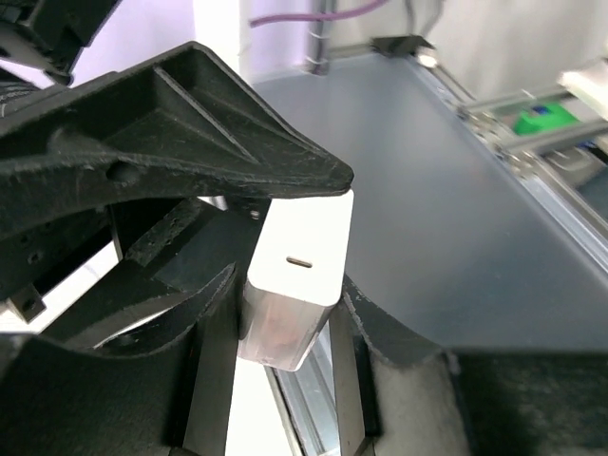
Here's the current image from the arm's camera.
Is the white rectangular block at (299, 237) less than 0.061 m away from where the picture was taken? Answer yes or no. no
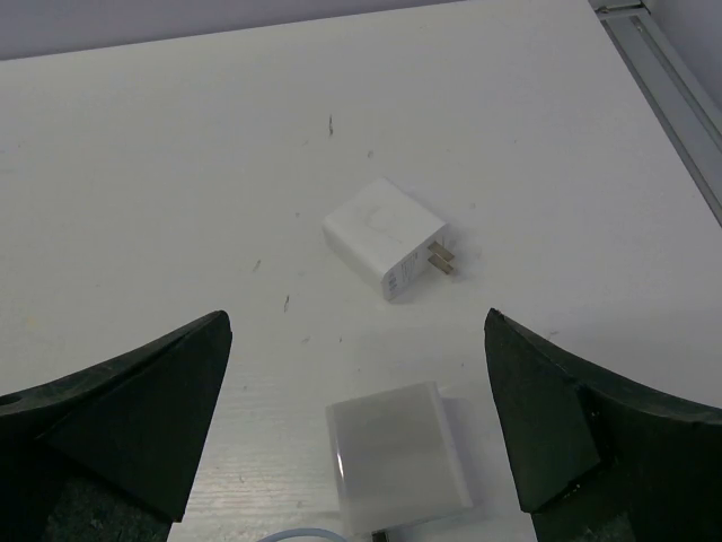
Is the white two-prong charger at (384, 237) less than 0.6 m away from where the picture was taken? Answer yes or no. yes
